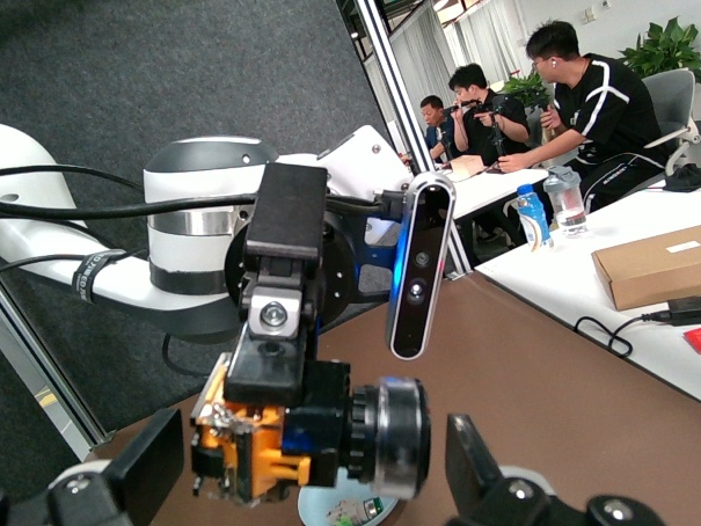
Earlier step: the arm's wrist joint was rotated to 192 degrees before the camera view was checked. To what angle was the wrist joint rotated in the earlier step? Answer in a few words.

192 degrees

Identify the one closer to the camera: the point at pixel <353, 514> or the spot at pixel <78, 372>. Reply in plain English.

Looks like the point at pixel <353, 514>.

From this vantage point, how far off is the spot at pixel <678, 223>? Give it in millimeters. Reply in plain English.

1109 mm from the camera.

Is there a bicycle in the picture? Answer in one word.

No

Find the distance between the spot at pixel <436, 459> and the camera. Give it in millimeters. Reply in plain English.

Somewhere near 723 mm.

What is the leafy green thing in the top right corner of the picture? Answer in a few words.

A plant

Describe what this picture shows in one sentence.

A white robot arm with a camera and a black and orange gripper mechanism is over a brown surface, while three people sit at a white table in the background.

